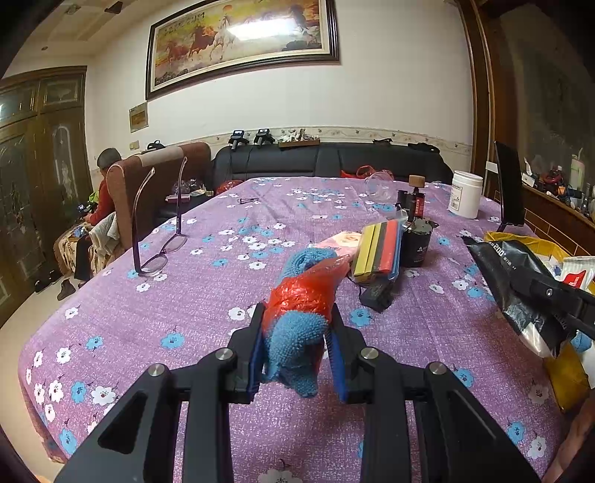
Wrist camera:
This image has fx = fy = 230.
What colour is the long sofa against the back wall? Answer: Black
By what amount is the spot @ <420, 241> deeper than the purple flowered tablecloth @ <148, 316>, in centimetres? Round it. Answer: 6 centimeters
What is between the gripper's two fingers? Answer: A blue cloth with red plastic around it
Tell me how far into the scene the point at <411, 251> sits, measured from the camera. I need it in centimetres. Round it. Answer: 27 centimeters
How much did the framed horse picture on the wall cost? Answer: The photo can't show its price.
